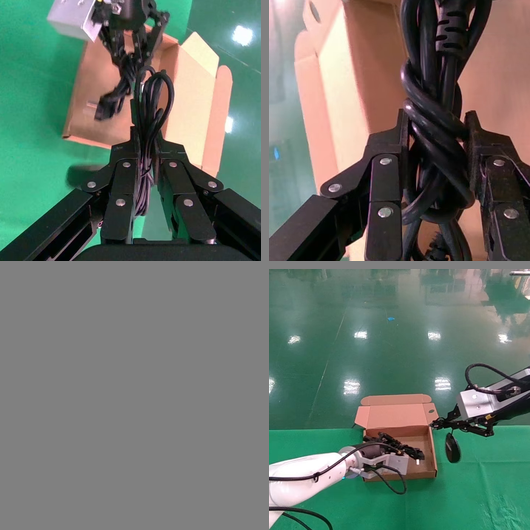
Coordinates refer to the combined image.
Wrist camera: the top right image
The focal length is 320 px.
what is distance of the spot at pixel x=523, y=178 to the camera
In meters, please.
roughly 0.113 m
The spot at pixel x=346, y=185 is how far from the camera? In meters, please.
roughly 0.111 m
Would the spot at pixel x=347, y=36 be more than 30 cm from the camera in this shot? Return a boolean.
false
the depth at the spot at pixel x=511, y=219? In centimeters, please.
roughly 9.2 cm
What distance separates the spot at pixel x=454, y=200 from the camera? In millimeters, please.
roughly 152 mm
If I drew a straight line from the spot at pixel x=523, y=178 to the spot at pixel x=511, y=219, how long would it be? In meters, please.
roughly 0.025 m
